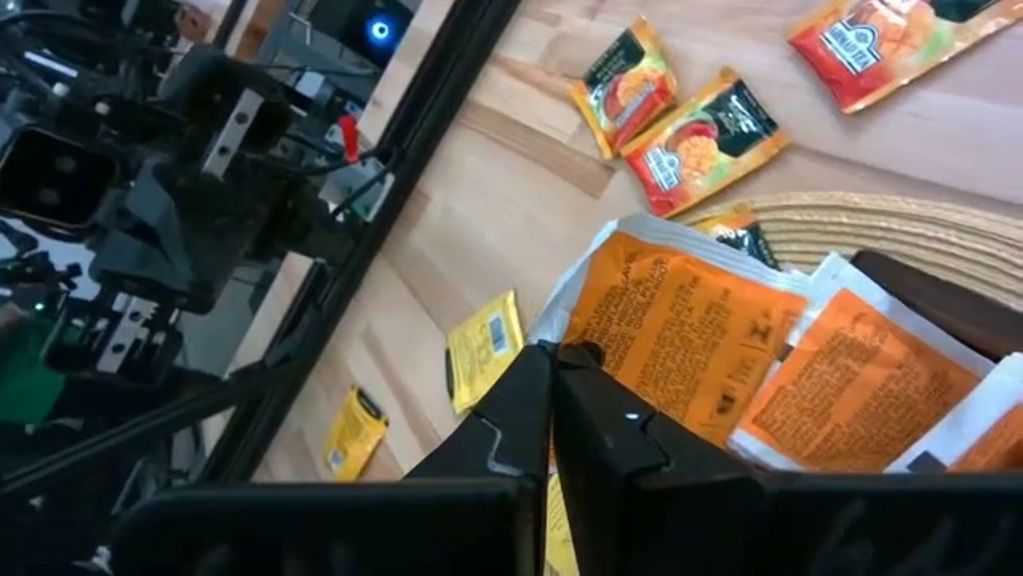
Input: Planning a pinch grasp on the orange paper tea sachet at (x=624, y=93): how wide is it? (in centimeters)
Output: 6.1 cm
